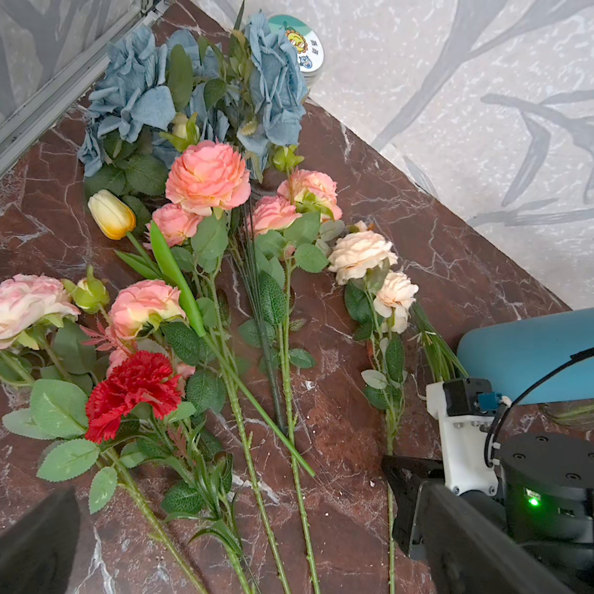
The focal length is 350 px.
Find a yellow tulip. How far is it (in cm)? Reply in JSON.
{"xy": [112, 215], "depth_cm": 32.2}
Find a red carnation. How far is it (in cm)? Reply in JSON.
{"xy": [133, 390], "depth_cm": 23.8}
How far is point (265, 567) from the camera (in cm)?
32.9
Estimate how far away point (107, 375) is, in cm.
29.0
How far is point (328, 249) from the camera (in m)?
0.425
